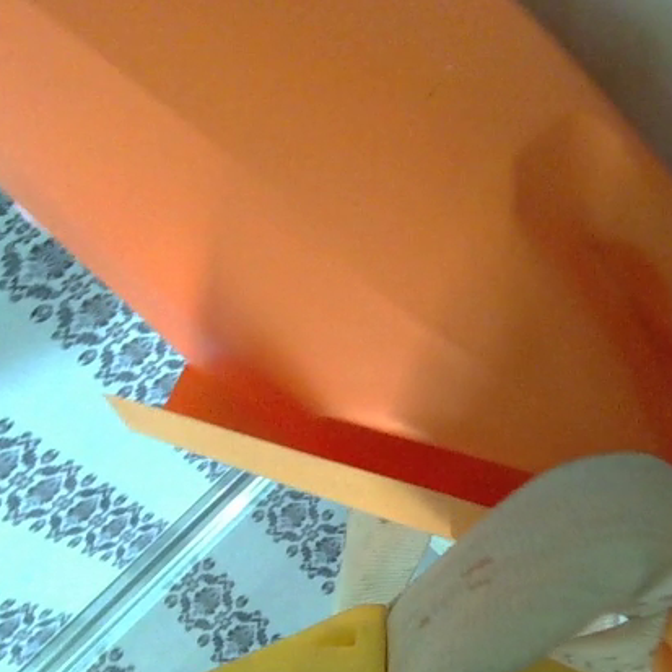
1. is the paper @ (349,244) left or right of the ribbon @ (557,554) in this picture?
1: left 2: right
1: left
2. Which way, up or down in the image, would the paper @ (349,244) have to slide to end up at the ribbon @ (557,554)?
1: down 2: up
1: down
